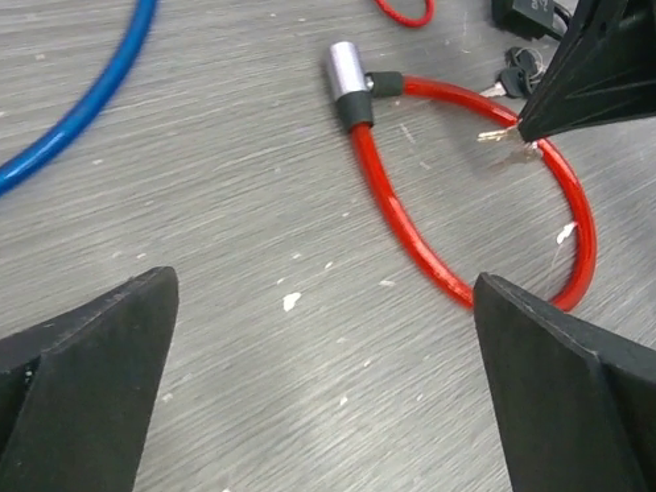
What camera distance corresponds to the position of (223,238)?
0.965ft

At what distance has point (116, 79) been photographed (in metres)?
0.291

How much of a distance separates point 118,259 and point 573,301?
0.302 metres

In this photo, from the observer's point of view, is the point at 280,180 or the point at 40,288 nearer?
the point at 40,288

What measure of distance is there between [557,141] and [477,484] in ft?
0.912

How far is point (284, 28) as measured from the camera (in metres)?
0.355

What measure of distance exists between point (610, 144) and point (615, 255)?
0.108 m

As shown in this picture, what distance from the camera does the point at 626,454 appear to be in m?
0.075

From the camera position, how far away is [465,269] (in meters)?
0.351

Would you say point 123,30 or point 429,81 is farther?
point 429,81

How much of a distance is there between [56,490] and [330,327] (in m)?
0.221

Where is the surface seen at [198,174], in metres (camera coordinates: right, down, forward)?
(-0.075, -0.042, 0.300)

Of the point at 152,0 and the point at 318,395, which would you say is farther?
the point at 152,0

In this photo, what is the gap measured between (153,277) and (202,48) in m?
0.237

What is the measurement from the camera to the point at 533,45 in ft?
1.493

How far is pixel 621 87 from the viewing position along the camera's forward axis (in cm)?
28.0

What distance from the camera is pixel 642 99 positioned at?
11.21 inches

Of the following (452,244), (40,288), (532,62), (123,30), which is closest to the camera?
(40,288)

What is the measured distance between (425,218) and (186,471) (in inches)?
8.26

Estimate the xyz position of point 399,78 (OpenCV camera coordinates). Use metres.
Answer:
(0.050, -0.117, 0.356)

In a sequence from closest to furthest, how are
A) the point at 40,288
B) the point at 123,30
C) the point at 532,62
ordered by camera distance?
the point at 40,288, the point at 123,30, the point at 532,62

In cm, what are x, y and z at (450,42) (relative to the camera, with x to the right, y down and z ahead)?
(10.0, -16.6, 41.4)

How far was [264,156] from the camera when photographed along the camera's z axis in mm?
320
